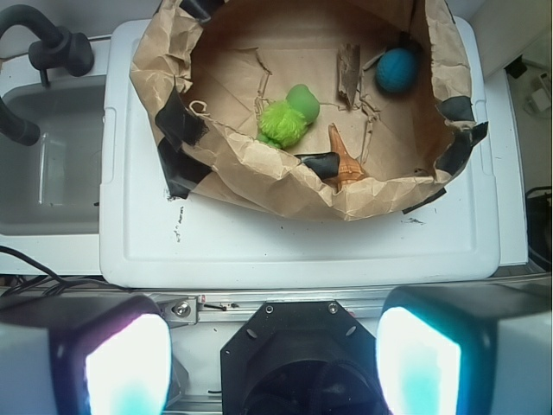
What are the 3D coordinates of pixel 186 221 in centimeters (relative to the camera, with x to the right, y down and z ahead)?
(-8.1, 1.1, 30.1)

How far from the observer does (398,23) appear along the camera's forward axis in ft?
0.890

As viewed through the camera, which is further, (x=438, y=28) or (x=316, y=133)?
(x=316, y=133)

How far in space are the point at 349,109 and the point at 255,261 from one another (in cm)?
18.8

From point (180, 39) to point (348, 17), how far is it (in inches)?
7.17

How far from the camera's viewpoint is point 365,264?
29.4 centimetres

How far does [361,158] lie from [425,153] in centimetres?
6.2

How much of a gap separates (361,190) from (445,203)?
0.167 m

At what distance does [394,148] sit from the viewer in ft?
0.957

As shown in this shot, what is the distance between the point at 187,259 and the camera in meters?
0.297

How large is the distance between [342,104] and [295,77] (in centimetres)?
5.7

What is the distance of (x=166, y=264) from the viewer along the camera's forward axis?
0.298 meters

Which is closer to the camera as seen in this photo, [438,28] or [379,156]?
[438,28]

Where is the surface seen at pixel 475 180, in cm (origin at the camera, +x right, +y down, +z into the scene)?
(23.7, -3.5, 30.3)

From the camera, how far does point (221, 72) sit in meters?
0.305

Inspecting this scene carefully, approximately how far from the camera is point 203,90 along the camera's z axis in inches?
11.98

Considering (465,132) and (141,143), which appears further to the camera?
(141,143)

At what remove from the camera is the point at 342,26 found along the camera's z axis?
0.290m

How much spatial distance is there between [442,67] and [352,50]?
11.9cm

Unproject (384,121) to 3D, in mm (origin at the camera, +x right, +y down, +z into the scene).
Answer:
(127, -94, 292)

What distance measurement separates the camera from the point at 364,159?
29.4 centimetres
